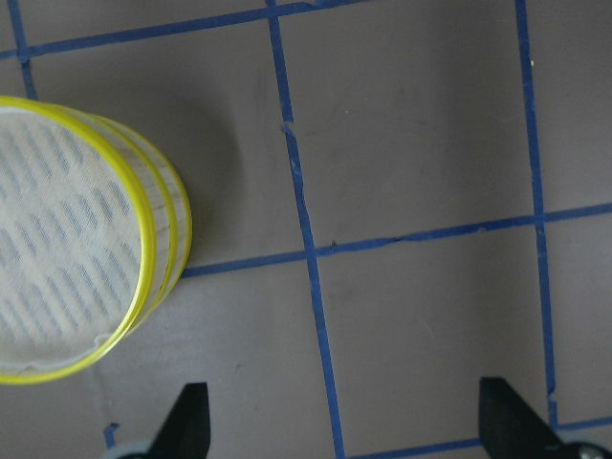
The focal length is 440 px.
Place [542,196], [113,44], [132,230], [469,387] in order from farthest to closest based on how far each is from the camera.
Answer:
[469,387], [542,196], [113,44], [132,230]

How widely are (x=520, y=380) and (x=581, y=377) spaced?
6.7cm

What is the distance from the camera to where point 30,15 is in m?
0.41

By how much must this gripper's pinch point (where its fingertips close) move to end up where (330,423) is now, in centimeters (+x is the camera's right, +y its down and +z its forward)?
(1.2, 15.2, 32.1)

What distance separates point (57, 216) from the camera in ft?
1.17

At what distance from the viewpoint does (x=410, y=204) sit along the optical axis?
1.470ft

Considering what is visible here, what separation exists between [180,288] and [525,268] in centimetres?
35.6

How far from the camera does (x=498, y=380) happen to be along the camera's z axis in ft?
0.47

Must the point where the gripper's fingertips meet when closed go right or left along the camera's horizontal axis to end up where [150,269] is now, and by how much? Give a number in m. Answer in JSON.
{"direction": "left", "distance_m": 0.128}

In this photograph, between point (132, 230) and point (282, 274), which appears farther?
point (282, 274)

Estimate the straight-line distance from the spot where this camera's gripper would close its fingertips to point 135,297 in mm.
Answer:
217

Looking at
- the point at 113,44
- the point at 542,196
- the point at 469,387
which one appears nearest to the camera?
the point at 113,44

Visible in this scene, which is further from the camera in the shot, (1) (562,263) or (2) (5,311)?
(1) (562,263)

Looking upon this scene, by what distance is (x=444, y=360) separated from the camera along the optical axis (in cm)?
47.3

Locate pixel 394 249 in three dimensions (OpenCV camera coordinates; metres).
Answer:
(0.088, 0.020, 0.455)

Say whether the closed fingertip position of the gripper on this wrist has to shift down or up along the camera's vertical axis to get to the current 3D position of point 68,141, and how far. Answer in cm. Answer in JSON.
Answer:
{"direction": "up", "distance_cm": 12.6}

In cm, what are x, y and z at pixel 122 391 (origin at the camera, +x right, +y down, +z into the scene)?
(-19.7, 17.3, 47.3)

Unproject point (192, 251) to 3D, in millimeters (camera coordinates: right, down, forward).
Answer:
(-117, 22, 451)

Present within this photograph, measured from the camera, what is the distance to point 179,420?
4.73 inches

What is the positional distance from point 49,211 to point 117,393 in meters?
0.22

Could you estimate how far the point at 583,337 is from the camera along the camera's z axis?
0.47 metres

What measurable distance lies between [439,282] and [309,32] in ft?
0.92

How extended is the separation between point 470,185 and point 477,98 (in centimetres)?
8.6

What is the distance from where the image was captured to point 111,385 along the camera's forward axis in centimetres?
47.2

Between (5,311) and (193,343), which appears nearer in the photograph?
(5,311)

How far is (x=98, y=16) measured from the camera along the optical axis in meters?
0.42

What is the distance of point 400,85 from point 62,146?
302 mm
